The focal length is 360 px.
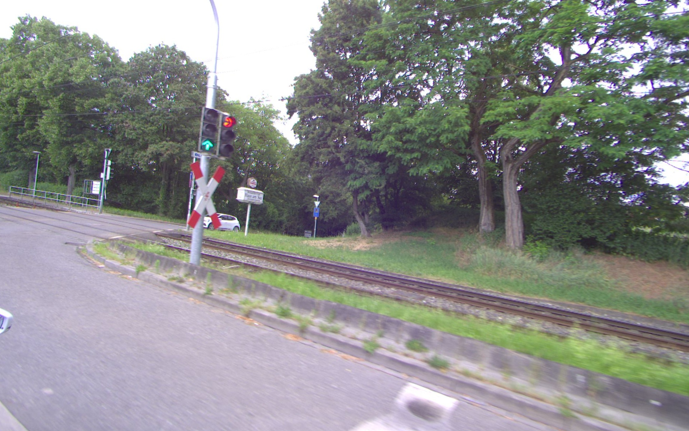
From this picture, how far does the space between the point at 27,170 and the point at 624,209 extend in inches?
1898

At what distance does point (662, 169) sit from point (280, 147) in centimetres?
3746

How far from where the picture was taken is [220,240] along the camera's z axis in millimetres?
17902

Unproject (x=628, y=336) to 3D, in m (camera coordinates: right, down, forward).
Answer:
(6.55, 2.69, 8.09)

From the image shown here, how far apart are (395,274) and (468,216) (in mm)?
11912

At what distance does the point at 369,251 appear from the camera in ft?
55.9

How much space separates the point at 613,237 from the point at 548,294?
687 centimetres

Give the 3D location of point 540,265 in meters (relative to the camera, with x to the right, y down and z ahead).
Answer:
(8.23, 2.03, 14.79)

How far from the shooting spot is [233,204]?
39103 millimetres

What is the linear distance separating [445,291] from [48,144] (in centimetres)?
3817

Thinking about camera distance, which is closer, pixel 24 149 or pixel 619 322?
pixel 619 322

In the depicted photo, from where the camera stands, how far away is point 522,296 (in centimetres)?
1138

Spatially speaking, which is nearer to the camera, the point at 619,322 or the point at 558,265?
the point at 619,322

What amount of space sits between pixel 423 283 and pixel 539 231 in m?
7.86

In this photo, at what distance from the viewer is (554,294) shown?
1130 cm

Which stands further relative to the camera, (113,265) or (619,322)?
(619,322)

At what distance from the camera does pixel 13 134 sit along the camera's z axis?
109 ft

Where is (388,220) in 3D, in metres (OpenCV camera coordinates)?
(3.00, 0.33, 23.93)

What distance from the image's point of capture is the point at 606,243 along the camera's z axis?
49.7ft

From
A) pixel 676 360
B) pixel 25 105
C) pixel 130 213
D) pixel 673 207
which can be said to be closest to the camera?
pixel 676 360

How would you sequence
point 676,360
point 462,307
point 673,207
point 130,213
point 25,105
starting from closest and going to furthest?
point 676,360
point 462,307
point 673,207
point 130,213
point 25,105

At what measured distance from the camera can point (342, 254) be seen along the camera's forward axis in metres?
16.2

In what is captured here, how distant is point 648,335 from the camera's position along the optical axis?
8961 mm
